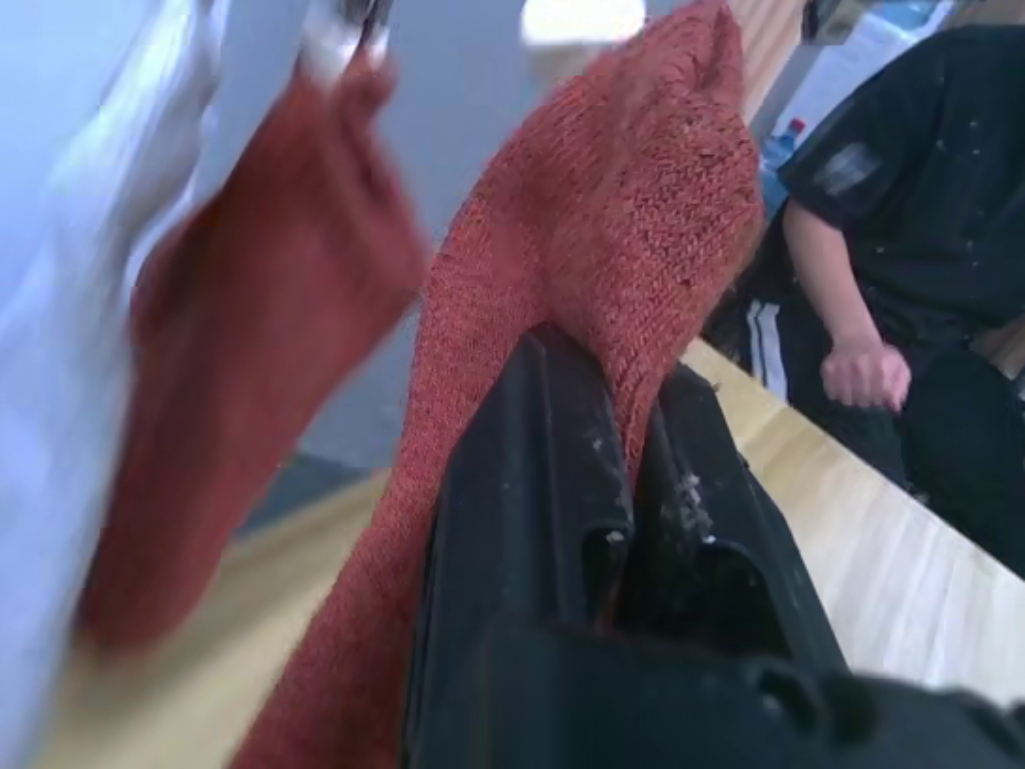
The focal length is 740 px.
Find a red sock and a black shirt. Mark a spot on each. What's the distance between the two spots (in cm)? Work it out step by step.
Red sock: pixel (611, 221), depth ≈ 8.2 cm
Black shirt: pixel (976, 221), depth ≈ 95.7 cm
Difference across the image ≈ 58.8 cm
Depth difference = 95.7 - 8.2 = 87.5 cm
Distance = √(difference across the image² + depth difference²) = √(58.8² + 87.5²) = 105.4 cm
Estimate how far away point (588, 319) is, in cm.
7.9
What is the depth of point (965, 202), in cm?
94.8
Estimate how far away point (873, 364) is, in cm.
90.7
